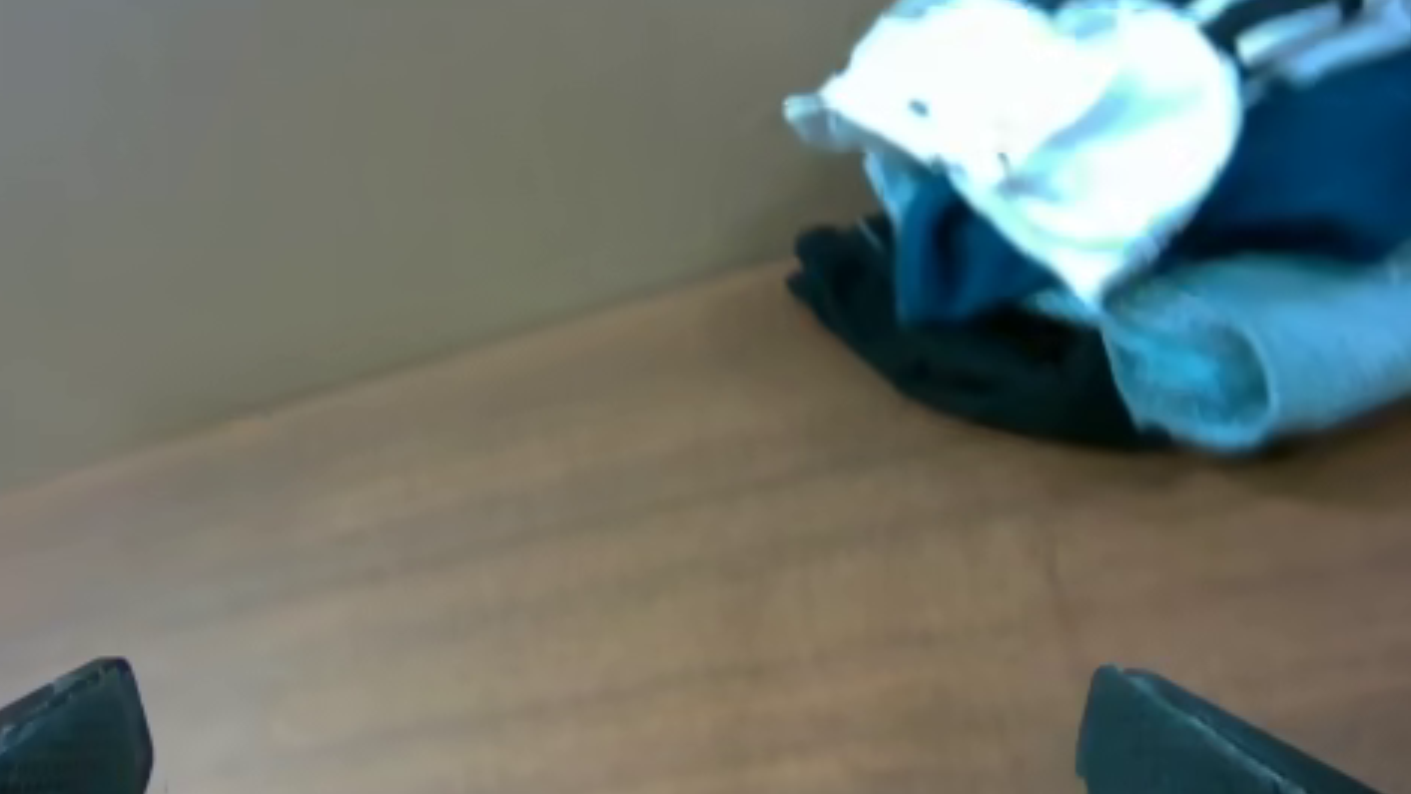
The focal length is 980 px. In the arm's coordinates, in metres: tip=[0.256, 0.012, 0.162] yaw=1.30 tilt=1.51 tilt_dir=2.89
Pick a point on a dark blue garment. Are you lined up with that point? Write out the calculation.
Dark blue garment: pixel (1364, 130)
Where the gripper would land if lowered vertically: below the picture
Gap right in the picture ≈ 0.224 m
Gap up in the picture ≈ 0.253 m
Picture right, in the arm's axes = (cos(yaw), sin(yaw)) = (cos(1.30), sin(1.30)) = (0.267, 0.964)
Picture up, in the arm's axes = (-sin(yaw), cos(yaw)) = (-0.964, 0.267)
Move = gap right × picture right + gap up × picture up = 0.224 × (0.267, 0.964) + 0.253 × (-0.964, 0.267) = (-0.184, 0.283) m
Goal = tip + move = (0.256, 0.012) + (-0.184, 0.283) = (0.072, 0.295) m
Length of the move = √((-0.184)² + 0.283²) = 0.338 m
Lined up (within 0.02 m)? 0.338 ≥ 0.02, so no
